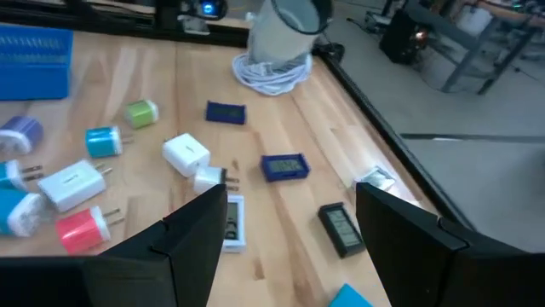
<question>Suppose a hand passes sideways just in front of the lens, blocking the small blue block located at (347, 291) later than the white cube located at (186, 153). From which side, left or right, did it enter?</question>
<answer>Left.</answer>
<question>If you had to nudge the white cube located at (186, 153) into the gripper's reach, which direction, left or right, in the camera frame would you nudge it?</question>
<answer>Right.</answer>
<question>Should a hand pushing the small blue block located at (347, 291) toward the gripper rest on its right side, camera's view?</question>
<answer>Yes.</answer>
